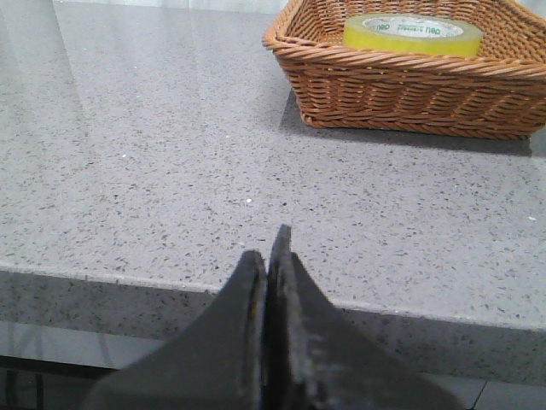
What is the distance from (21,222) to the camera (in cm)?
22.1

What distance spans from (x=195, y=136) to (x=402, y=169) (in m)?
0.15

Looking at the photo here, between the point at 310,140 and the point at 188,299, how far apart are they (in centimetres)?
16.5

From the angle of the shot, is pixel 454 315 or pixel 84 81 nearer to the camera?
pixel 454 315

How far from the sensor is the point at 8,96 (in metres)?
0.37

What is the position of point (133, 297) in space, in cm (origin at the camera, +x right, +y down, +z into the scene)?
(-6.4, 5.1, 19.1)

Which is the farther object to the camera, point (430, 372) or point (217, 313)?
point (430, 372)

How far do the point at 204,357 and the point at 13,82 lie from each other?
1.419 ft

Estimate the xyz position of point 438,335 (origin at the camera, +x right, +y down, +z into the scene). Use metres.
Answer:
(0.070, 0.063, 0.179)

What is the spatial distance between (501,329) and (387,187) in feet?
0.35

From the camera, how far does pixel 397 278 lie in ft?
0.64

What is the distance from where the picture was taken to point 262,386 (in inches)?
3.62

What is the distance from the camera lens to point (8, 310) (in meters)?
0.20

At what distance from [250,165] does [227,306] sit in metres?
0.20

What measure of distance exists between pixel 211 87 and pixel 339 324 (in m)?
0.36

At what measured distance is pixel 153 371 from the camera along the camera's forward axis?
5.7 centimetres

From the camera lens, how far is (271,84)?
0.42 meters

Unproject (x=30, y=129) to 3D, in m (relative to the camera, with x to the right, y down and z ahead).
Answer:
(-0.181, -0.042, 0.314)

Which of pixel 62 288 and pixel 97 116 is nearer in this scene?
pixel 62 288

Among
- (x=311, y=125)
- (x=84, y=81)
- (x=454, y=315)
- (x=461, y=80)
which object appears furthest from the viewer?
(x=84, y=81)

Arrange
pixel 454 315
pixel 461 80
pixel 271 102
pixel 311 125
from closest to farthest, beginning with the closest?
pixel 454 315
pixel 461 80
pixel 311 125
pixel 271 102

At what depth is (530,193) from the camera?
0.26m

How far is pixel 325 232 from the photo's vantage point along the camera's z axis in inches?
8.66
